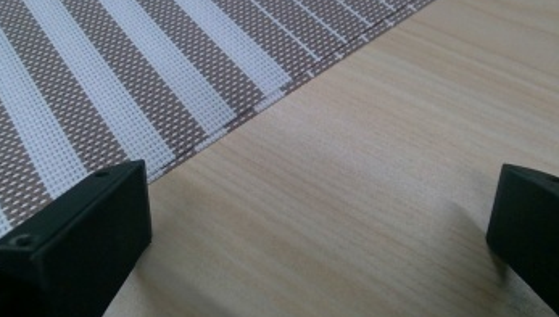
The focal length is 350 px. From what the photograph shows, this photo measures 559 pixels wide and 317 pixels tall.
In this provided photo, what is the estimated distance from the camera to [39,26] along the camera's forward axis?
131 mm

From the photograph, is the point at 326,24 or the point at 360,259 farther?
the point at 326,24

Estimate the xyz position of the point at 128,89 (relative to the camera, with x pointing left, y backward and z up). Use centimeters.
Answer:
(5.1, -11.9, 2.4)

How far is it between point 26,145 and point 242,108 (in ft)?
0.225

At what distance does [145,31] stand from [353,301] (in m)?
0.116

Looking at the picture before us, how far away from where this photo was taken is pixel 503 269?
0.310 feet

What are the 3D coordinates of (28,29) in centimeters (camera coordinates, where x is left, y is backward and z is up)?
(9.4, -13.0, 4.9)

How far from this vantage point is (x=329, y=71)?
12.2cm

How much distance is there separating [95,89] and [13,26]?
4.8 cm

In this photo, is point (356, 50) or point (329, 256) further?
point (356, 50)

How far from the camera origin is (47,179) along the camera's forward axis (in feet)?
0.346

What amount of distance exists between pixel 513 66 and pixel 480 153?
40 mm

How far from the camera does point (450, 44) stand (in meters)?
0.127

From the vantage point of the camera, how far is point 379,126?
0.113 meters

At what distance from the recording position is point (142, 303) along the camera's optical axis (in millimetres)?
92

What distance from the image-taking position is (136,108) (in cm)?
11.6

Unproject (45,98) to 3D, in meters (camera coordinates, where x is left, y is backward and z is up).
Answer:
(0.079, -0.117, 0.020)

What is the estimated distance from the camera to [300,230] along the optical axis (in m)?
0.099

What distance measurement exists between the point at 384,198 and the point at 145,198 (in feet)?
0.214

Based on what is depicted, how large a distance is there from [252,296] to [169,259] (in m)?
0.024

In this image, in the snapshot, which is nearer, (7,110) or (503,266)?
(503,266)
